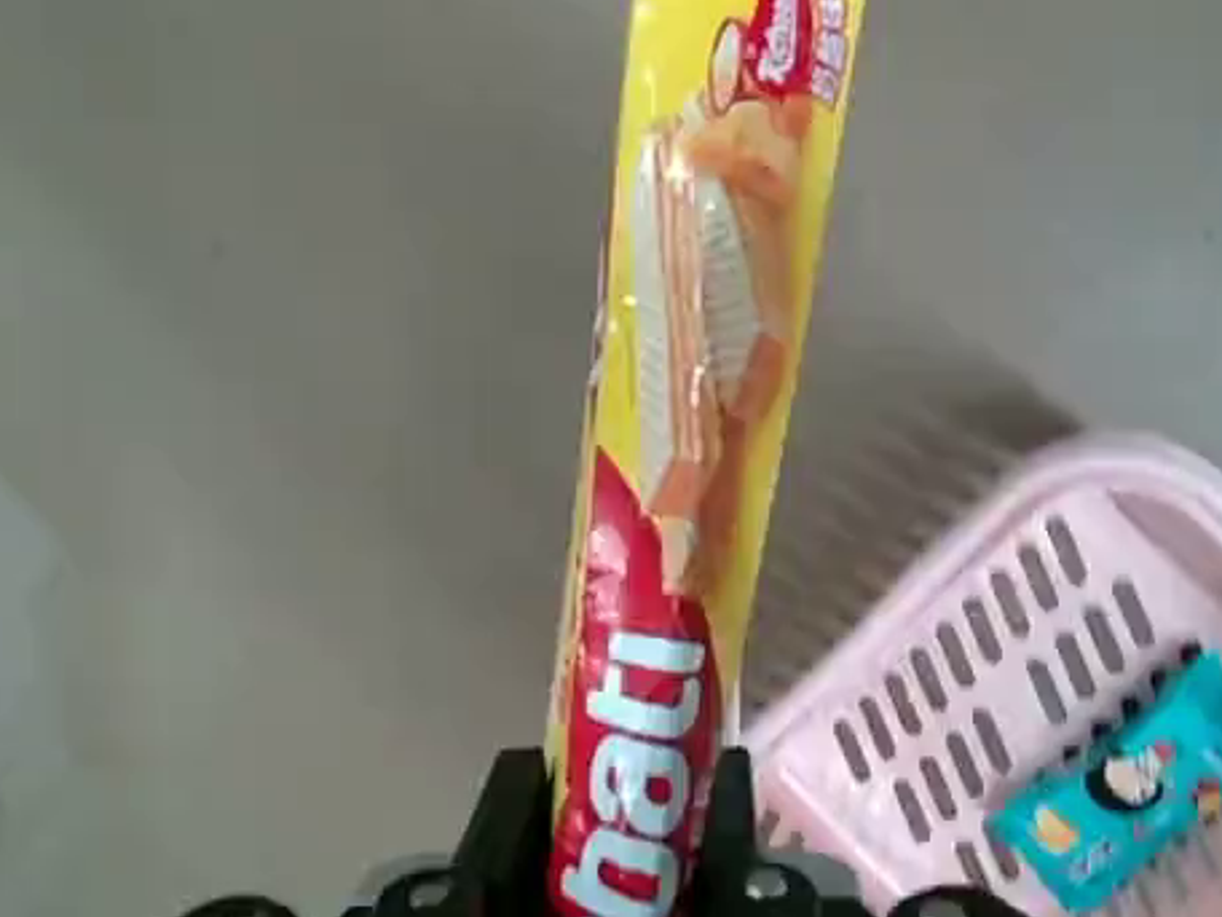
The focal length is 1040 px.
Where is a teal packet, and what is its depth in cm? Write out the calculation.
Position in the image: (1092, 824)
Endpoints: (1111, 736), (1183, 829)
Apparent span = √((1183 - 1111)² + (829 - 736)²) = 118 px
Physical span ≈ 4.9 cm
Depth = focal length · physical span / apparent span = 1040 · 4.9 / 118 = 43.2 cm
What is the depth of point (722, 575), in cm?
11.0
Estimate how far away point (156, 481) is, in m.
0.621
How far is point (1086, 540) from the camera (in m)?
0.479
